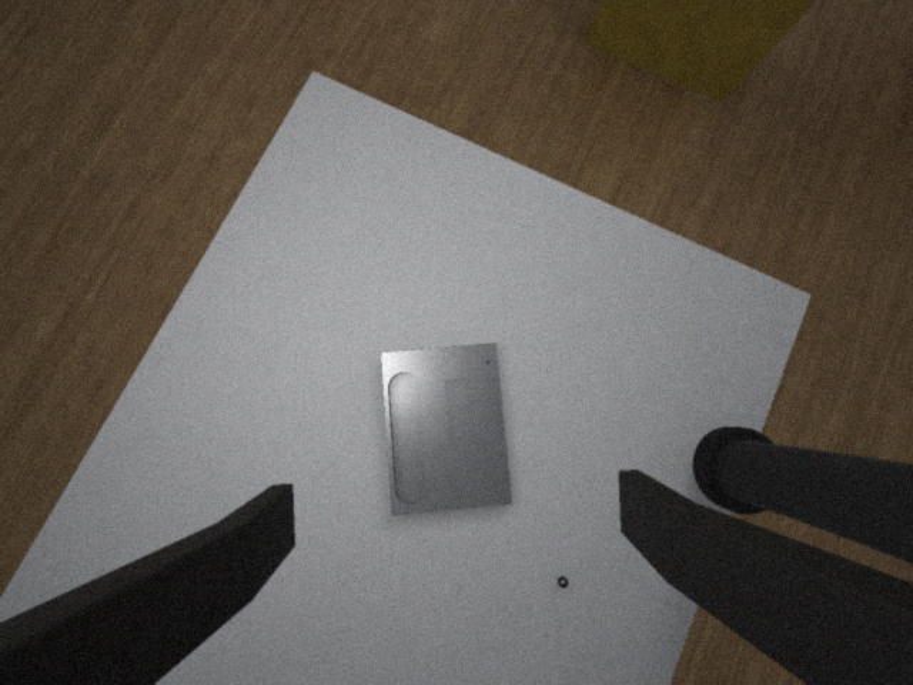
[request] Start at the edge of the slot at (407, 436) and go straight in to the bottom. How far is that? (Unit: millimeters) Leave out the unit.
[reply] 12
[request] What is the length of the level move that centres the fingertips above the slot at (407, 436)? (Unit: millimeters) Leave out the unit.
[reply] 49
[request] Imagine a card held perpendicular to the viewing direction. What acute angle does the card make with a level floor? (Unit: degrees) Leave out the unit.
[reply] 8
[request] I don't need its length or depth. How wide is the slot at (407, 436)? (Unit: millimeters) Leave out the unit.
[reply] 34
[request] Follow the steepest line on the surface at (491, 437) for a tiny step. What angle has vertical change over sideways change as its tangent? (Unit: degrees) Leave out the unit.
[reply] 0
